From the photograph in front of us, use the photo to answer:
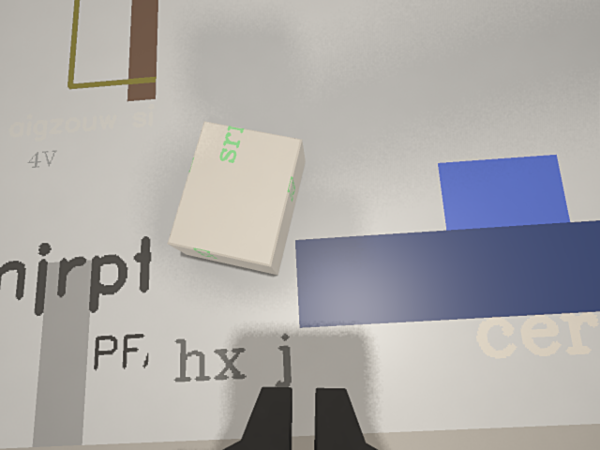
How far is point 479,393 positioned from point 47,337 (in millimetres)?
207

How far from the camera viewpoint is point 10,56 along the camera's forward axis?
263 millimetres

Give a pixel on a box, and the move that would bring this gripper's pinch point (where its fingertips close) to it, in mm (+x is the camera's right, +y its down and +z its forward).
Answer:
(239,197), offset (-28, -53, 108)

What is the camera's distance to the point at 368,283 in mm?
218

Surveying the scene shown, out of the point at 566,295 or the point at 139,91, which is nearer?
the point at 566,295

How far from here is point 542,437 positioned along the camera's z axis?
0.198 m

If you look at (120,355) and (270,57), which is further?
(270,57)

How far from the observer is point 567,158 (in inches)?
8.91

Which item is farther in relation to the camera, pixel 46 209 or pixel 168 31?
pixel 168 31

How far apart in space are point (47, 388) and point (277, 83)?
0.631ft

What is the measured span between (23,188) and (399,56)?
0.215m

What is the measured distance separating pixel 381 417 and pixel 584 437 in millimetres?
88

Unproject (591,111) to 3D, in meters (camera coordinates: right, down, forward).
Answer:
(0.149, -0.058, 0.231)

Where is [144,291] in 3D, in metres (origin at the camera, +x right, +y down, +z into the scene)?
(-0.077, 0.033, 0.225)

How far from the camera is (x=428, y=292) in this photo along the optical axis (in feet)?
0.707

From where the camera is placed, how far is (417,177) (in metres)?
0.229

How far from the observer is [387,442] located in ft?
0.662

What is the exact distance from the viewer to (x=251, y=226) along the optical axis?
199 mm
